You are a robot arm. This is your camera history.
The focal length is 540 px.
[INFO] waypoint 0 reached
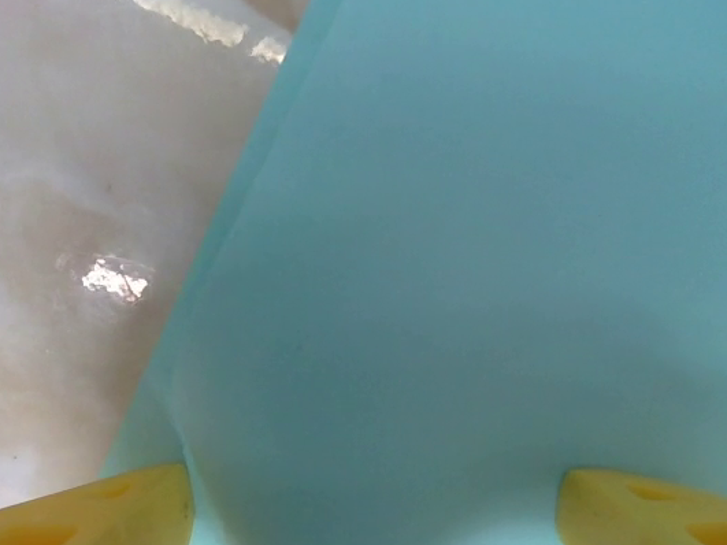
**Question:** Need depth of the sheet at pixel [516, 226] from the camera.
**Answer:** 7.3 centimeters

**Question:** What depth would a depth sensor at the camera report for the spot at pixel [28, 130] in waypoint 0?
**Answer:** 7.3 centimeters

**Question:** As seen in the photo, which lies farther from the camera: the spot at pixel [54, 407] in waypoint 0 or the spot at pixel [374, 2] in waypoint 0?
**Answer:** the spot at pixel [54, 407] in waypoint 0

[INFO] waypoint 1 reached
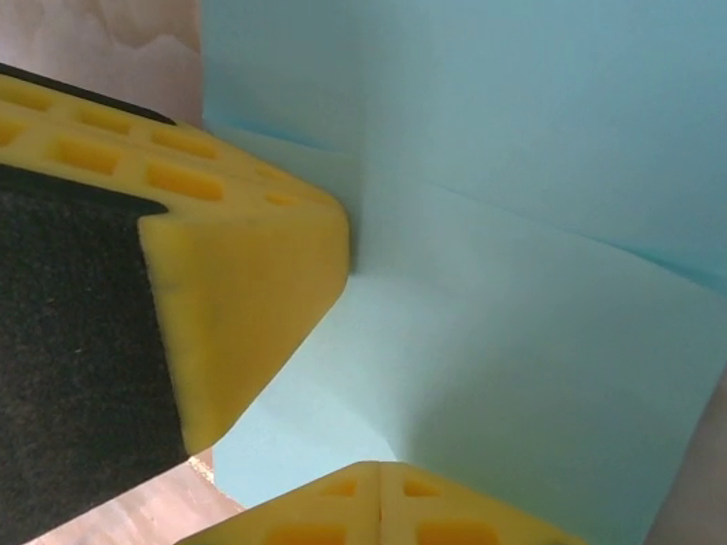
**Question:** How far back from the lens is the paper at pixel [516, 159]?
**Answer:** 7.6 centimeters

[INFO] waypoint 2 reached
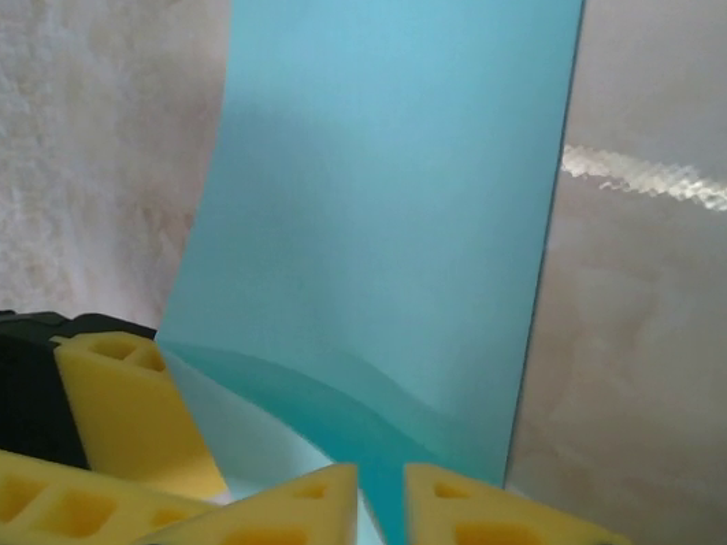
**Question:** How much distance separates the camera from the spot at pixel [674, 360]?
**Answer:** 7.4 centimeters

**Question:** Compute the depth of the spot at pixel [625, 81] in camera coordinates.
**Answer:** 7.5 centimeters

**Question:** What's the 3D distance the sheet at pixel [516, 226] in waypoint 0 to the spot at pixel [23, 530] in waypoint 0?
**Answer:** 7.7 centimeters

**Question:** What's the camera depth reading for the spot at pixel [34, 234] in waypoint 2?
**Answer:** 31.6 centimeters

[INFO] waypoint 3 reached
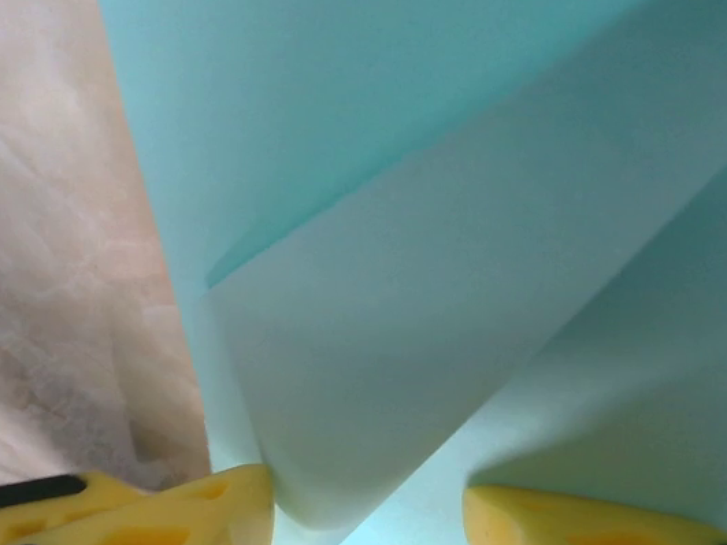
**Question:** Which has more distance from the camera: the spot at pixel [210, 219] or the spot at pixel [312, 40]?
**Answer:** the spot at pixel [210, 219]

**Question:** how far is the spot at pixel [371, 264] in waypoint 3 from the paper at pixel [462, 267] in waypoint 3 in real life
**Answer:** 1.2 centimeters

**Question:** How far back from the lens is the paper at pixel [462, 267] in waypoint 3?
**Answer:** 6.3 centimeters

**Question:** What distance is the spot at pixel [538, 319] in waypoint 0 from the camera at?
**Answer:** 7.8 centimeters

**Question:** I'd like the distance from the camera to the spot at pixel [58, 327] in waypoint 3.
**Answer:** 12.0 centimeters

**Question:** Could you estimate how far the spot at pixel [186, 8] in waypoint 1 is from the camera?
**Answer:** 10.3 centimeters

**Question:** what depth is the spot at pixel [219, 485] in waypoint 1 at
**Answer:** 14.6 centimeters

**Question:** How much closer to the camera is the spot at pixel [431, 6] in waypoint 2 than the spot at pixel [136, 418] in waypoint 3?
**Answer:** 2.7 centimeters

